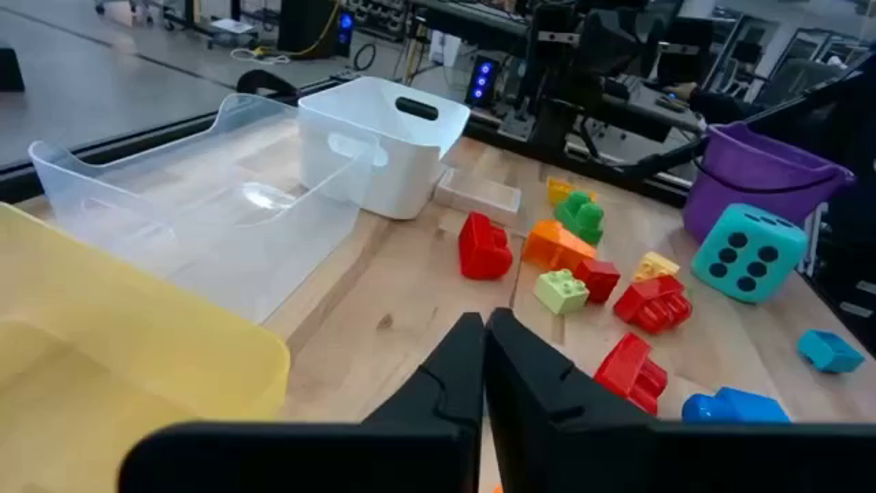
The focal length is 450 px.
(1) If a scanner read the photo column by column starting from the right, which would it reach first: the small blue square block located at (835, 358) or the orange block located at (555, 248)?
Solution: the small blue square block
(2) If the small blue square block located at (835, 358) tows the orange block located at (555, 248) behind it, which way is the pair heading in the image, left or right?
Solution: right
